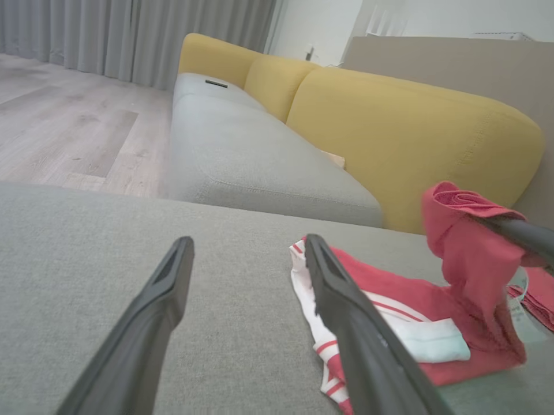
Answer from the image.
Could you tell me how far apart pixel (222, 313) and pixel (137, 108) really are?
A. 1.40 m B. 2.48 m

B. 2.48 m

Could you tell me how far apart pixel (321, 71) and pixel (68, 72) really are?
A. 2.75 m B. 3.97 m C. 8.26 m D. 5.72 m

A. 2.75 m

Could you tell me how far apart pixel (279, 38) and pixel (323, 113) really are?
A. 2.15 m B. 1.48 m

A. 2.15 m

